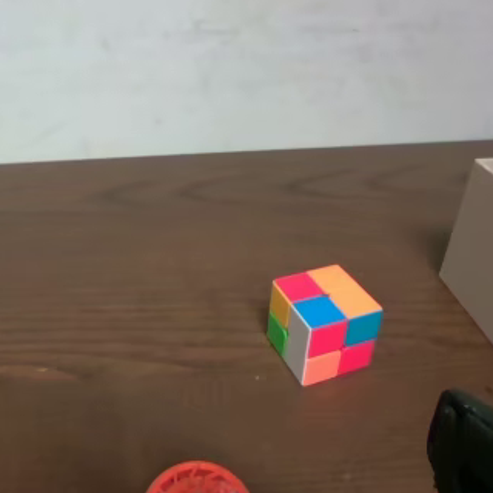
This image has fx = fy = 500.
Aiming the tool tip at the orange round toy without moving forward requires 0.8 cm right and 13.3 cm down.
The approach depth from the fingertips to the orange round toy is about 8.5 cm.
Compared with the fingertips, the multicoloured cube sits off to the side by 8.3 cm right.
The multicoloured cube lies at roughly 29.2 cm from the camera.
